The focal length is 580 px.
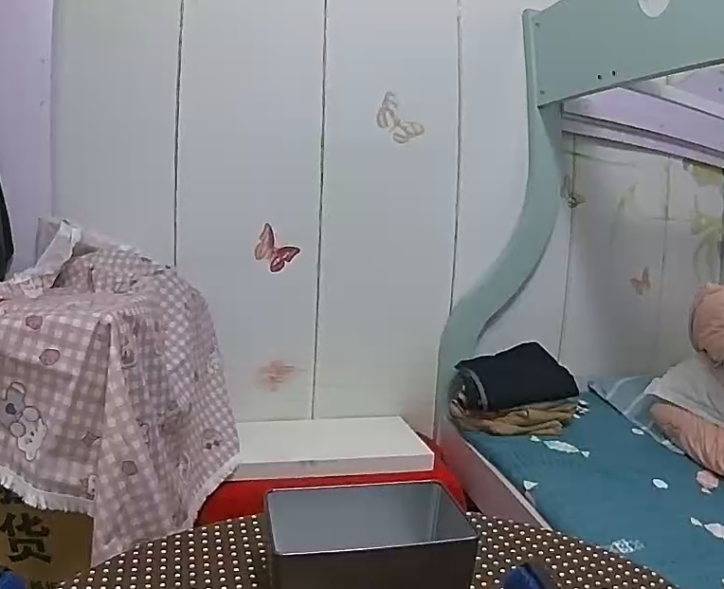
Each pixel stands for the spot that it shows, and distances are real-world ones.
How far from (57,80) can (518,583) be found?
1729 millimetres

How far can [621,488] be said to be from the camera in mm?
1216

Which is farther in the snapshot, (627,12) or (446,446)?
(446,446)

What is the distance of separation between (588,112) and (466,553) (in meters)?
1.694

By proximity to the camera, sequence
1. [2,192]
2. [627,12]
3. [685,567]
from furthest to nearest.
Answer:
1. [2,192]
2. [627,12]
3. [685,567]

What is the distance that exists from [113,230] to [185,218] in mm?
205

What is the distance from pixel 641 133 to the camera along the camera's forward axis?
1.796m

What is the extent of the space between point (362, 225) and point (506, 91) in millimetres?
633

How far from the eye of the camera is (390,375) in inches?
69.29

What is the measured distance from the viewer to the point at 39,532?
2.817 ft

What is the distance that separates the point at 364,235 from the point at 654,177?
1.062 m

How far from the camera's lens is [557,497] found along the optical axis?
46.24 inches

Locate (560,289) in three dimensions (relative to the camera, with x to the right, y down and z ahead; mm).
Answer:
(643, -34, 1835)

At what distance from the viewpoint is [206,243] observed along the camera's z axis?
159.3cm

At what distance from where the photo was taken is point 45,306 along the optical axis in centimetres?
93.5

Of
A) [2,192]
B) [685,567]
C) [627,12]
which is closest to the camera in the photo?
[685,567]

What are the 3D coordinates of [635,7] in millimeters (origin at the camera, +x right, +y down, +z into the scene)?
(657, -699, 1162)

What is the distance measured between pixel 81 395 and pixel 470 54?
146.3 centimetres

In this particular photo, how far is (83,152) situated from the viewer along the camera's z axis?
1.479m

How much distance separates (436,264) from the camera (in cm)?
174.3

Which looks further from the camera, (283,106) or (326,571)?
(283,106)

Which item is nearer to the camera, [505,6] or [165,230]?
[165,230]

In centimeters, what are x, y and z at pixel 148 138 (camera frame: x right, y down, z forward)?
(-57.0, -45.3, 151.8)
